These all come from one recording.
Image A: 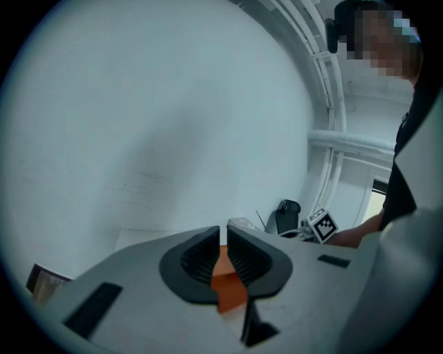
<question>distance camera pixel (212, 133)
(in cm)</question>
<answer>48.3 cm</answer>
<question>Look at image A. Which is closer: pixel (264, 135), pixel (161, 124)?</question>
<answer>pixel (161, 124)</answer>
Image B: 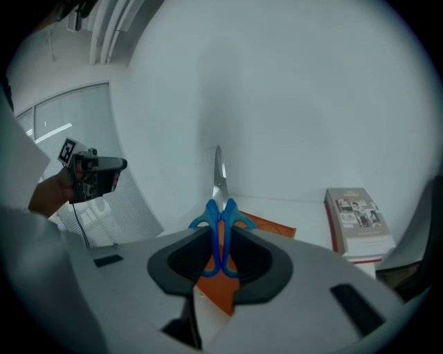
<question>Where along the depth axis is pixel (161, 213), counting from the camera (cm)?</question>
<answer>118.2 cm</answer>
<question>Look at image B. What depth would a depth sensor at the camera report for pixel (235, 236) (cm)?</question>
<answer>9.4 cm</answer>
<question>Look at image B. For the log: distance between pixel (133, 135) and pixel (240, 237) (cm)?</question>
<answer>133.8 cm</answer>
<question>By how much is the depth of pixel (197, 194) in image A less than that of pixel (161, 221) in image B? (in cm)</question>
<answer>78.3 cm</answer>
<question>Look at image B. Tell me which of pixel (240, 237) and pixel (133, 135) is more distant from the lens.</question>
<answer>pixel (133, 135)</answer>
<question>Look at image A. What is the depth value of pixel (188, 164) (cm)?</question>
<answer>46.4 cm</answer>
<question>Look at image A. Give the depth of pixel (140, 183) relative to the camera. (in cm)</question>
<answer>37.0 cm</answer>
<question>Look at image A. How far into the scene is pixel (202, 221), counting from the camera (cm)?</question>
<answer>59.1 cm</answer>
